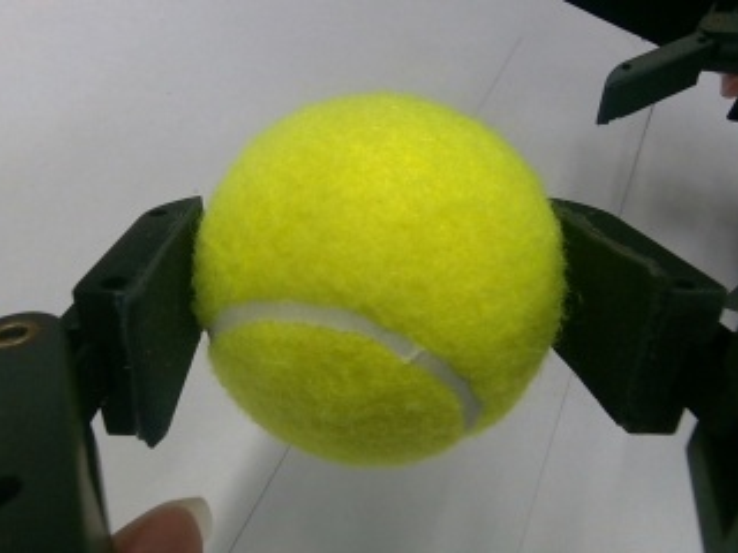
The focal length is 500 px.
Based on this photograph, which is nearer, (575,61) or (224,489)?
(224,489)

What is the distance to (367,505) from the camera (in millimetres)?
181

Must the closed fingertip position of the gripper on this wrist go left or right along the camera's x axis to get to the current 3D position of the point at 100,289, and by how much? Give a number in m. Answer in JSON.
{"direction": "left", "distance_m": 0.037}

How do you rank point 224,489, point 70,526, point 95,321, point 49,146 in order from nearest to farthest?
point 70,526 < point 95,321 < point 224,489 < point 49,146

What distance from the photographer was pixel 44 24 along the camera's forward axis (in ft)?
0.801

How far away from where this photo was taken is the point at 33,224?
0.641ft

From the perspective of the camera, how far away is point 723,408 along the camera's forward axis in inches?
2.88

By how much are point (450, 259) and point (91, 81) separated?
245 mm

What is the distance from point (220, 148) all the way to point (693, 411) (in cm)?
21.4

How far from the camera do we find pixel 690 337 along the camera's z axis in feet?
0.256

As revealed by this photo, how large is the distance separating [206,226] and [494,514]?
0.169m

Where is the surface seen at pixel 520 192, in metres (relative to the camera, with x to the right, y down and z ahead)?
(0.020, -0.011, 0.069)

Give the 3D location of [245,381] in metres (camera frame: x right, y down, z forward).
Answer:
(-0.018, 0.015, 0.071)

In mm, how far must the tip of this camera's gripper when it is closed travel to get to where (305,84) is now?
192

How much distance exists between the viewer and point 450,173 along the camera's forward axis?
0.209 ft

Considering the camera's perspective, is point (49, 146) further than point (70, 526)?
Yes

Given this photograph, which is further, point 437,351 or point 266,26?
point 266,26

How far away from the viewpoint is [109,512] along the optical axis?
0.520 feet

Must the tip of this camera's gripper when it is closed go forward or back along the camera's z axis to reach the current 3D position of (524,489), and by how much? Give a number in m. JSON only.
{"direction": "forward", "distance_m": 0.091}

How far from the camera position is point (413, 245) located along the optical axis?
6.0 cm

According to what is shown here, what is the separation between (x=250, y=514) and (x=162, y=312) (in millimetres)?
118

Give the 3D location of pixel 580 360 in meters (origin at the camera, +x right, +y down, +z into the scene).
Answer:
(0.039, 0.016, 0.096)

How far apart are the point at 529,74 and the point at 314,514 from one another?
0.918 feet

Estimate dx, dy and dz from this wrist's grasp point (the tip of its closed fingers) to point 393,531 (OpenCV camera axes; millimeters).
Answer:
(10, 96, 72)

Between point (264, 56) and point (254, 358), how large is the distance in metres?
0.248

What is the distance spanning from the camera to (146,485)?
165 mm

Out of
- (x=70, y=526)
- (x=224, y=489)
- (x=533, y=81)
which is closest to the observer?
(x=70, y=526)
